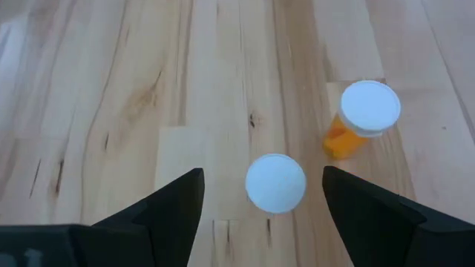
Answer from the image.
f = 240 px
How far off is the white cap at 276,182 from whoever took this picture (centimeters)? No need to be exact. 10 centimeters
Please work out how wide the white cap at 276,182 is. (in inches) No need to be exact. 1 inch
